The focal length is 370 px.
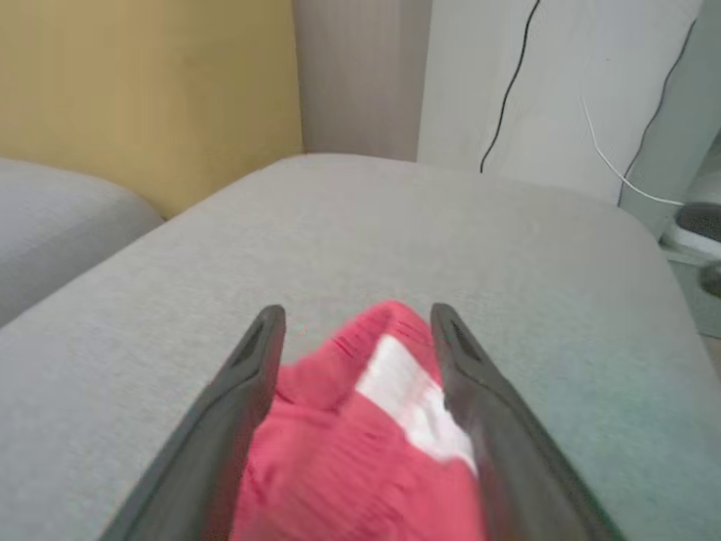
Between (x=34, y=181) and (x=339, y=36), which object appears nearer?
(x=34, y=181)

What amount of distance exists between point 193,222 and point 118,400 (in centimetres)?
20.5

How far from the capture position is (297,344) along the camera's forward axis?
21.5 cm

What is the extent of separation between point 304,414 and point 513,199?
1.121ft

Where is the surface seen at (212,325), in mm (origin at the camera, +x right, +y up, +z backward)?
(-92, -34, -225)

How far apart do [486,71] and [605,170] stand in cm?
33.1

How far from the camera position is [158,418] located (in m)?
0.172

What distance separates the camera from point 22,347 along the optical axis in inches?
8.58

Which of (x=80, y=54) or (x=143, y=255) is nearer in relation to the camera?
(x=143, y=255)

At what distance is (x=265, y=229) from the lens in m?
0.331

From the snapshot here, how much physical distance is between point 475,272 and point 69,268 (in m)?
0.451

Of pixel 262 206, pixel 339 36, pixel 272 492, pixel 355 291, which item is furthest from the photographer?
pixel 339 36

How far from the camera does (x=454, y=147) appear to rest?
2.955 ft

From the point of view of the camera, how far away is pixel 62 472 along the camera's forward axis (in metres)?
0.152

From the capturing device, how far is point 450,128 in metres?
0.879

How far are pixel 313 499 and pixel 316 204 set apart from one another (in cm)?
28.3

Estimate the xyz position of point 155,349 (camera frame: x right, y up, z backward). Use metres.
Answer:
(-0.120, -0.046, -0.210)

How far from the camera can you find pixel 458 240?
1.075ft

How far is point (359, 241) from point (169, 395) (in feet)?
0.614

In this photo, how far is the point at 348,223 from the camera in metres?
0.341

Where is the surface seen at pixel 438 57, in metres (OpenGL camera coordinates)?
(0.169, 0.460, -0.808)

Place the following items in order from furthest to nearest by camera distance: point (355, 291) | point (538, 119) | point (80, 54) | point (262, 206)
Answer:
point (538, 119), point (80, 54), point (262, 206), point (355, 291)
